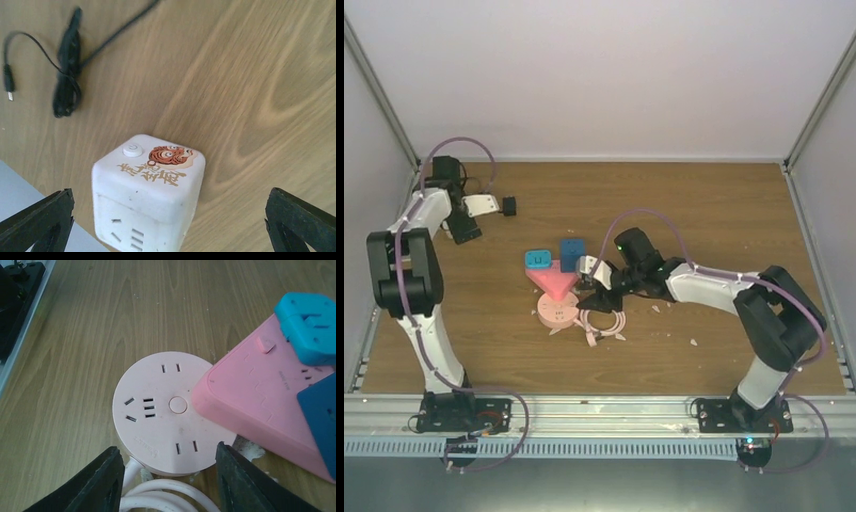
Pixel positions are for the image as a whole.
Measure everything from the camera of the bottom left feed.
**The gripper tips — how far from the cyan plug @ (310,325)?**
About 15.3 centimetres.

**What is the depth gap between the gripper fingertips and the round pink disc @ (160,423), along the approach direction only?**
5.3 centimetres forward.

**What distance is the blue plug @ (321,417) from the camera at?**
12.5 centimetres, roughly.

